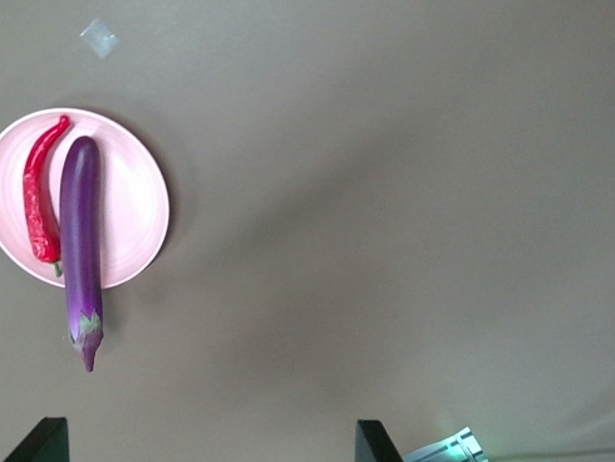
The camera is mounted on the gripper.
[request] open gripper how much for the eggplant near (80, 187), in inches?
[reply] My estimate is 1.4 in.
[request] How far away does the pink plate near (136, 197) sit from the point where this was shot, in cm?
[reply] 52.8 cm from the camera.
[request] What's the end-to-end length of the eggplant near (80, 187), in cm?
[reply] 22.7 cm.
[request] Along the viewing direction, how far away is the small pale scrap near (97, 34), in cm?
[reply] Around 47.4 cm.
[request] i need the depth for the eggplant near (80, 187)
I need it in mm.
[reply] That's 483 mm.
